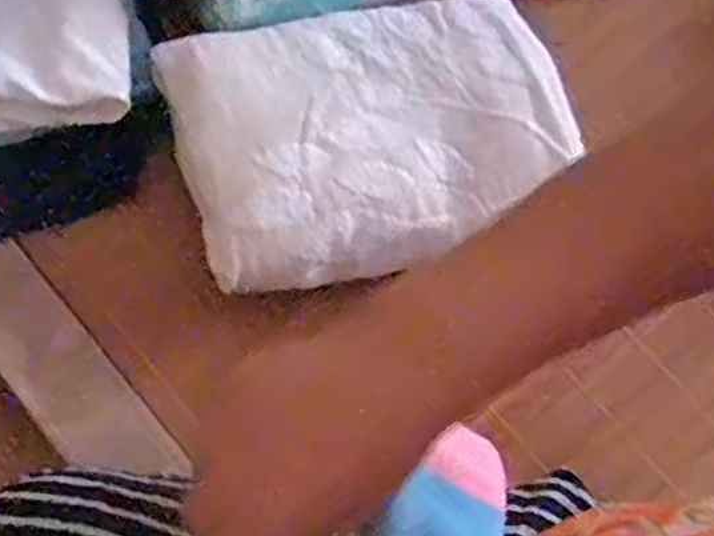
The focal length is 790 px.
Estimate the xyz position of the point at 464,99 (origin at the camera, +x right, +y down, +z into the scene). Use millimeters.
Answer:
(72, -112, 577)

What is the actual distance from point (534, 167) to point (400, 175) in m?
0.093

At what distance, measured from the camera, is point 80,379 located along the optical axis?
0.547 meters

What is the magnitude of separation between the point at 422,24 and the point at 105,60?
22.9cm

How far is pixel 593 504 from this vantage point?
454 mm

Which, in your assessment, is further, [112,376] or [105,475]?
[112,376]

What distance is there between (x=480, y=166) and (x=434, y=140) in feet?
0.117

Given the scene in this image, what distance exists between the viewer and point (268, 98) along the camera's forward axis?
56.1 cm

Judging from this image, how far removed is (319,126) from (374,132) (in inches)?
1.51

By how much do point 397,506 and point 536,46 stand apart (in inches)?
15.04

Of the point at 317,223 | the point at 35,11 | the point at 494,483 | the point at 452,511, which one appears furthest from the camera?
the point at 35,11

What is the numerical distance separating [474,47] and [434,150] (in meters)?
0.088

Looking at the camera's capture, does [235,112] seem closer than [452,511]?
No

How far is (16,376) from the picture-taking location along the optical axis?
21.15 inches

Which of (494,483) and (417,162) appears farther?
(417,162)

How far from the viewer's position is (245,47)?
0.584 meters

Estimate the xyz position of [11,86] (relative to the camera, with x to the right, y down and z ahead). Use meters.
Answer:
(-0.235, -0.121, 0.543)

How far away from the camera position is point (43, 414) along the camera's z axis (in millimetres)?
534

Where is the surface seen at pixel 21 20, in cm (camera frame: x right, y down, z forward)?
(-23.8, -17.2, 57.5)

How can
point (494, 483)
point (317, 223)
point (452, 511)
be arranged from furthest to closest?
1. point (317, 223)
2. point (494, 483)
3. point (452, 511)

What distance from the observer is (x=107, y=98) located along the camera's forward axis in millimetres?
558

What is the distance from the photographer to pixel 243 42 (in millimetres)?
586

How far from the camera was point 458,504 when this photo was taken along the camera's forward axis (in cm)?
38.8
